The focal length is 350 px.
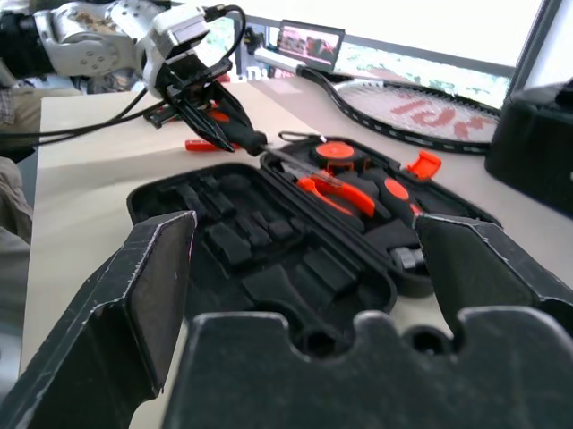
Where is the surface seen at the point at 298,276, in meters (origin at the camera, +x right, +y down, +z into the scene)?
(0.012, 0.048, 0.268)

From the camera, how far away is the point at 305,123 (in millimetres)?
582

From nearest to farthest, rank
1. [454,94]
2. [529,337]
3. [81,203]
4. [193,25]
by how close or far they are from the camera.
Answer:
[529,337] → [193,25] → [81,203] → [454,94]

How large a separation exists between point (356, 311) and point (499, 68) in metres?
0.934

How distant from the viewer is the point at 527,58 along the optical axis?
807 mm

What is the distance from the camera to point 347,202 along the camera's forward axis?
35.3cm

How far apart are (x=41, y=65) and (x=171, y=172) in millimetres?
161

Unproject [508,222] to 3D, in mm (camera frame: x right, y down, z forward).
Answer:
(241, 10, 377)

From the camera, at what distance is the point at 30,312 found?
0.253 m

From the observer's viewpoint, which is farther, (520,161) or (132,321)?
(520,161)

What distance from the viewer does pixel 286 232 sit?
0.303 metres

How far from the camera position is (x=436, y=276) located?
91 millimetres

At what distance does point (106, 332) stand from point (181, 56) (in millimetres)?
323

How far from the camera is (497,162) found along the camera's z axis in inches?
17.68

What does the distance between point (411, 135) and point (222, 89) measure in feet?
0.975

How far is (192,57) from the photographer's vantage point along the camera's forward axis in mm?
333

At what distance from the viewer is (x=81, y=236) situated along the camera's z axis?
327 millimetres

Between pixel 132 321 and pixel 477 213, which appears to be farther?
pixel 477 213

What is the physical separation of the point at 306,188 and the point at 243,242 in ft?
0.331

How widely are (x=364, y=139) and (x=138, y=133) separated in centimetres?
33.6

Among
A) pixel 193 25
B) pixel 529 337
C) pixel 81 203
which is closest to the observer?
pixel 529 337

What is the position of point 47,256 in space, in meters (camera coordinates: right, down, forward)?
(-0.203, 0.038, 0.302)

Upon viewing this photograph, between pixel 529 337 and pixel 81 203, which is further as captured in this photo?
pixel 81 203
